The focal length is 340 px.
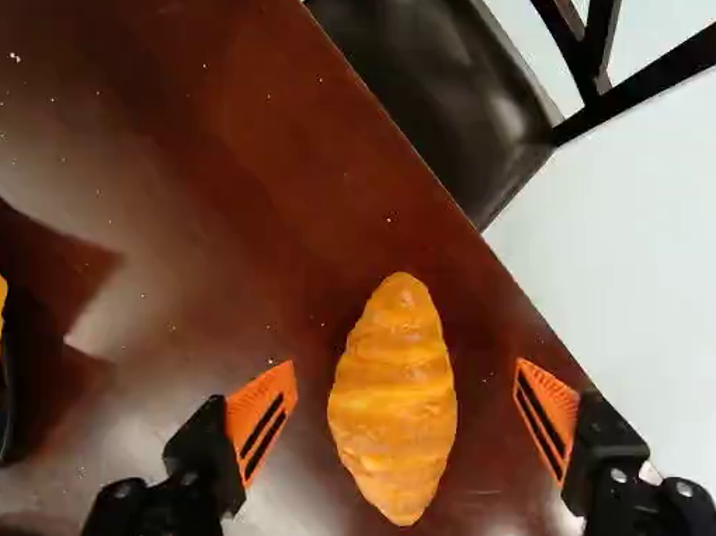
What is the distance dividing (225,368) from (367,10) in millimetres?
495

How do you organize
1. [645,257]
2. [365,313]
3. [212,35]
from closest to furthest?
[365,313] < [212,35] < [645,257]

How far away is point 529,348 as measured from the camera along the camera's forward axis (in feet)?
0.573

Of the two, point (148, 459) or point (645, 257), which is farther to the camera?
point (645, 257)

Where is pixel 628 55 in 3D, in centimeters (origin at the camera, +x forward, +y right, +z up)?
(76.7, 65.3, 51.9)

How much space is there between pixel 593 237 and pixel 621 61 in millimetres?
427

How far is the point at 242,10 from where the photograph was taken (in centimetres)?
18.4

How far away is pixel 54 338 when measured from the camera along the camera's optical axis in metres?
0.226

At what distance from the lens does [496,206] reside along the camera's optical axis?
47.6 centimetres

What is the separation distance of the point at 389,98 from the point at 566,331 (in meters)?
0.775

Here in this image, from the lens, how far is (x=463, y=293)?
0.178m

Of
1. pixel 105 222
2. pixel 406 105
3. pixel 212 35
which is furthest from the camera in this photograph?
pixel 406 105

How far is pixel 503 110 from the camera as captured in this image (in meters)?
0.457

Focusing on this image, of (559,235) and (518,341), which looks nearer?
(518,341)

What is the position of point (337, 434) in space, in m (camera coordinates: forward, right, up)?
(0.163, -0.011, -0.085)

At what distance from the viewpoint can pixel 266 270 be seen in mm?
197

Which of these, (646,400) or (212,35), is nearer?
(212,35)

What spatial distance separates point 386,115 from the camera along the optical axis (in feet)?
0.582

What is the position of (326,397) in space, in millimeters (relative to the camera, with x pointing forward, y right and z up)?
(199, -19, -79)

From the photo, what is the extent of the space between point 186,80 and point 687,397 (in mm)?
1297

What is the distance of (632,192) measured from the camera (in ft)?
2.599

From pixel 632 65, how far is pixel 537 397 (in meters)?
1.026

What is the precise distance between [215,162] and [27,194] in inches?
4.60
